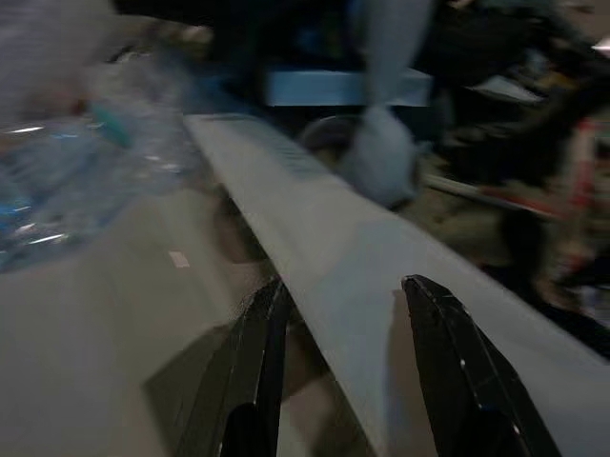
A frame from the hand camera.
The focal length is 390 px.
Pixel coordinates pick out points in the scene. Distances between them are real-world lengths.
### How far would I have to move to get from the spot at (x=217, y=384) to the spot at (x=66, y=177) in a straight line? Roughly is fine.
20 cm

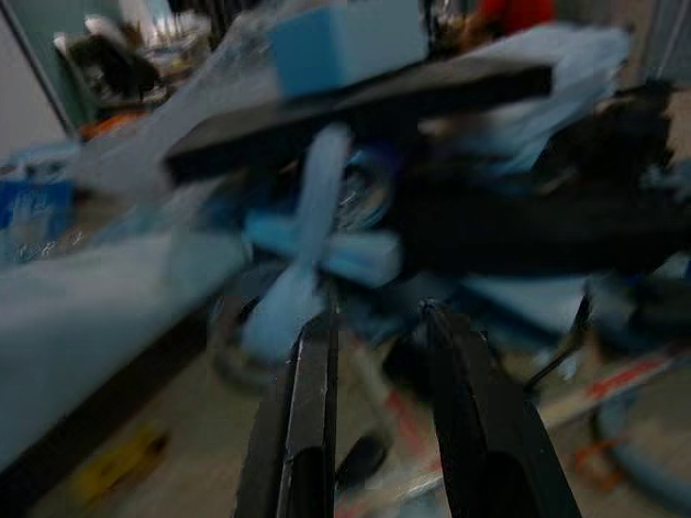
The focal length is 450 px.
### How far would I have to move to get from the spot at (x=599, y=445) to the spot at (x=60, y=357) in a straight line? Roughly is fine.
25 cm

